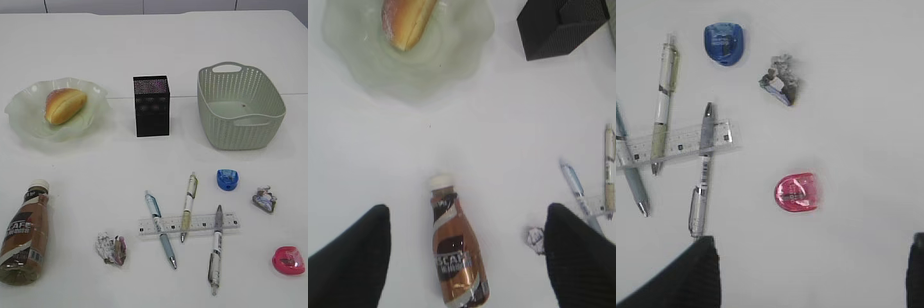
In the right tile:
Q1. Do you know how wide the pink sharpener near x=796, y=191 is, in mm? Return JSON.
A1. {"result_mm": 40}

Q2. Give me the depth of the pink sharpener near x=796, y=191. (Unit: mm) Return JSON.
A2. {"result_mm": 366}

